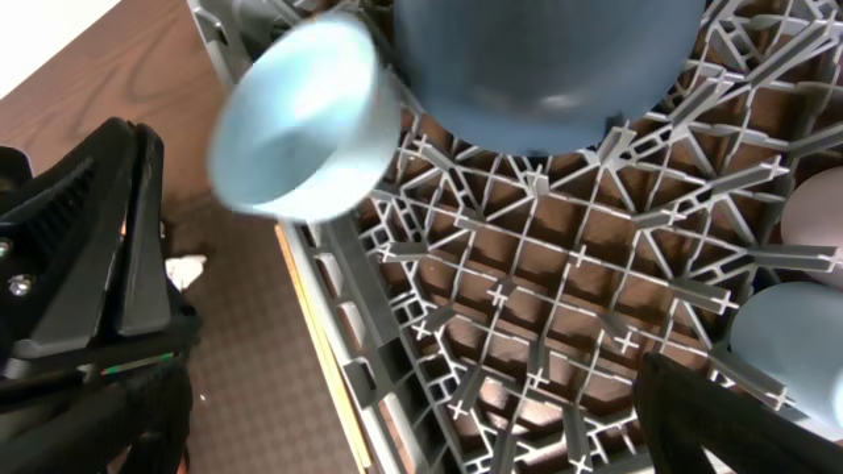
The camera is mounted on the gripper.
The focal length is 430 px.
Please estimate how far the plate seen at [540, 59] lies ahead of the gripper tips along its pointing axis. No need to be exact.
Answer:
197 mm
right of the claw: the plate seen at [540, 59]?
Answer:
Yes
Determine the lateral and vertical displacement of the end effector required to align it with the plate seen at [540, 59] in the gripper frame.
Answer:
Right: 70 mm, up: 61 mm
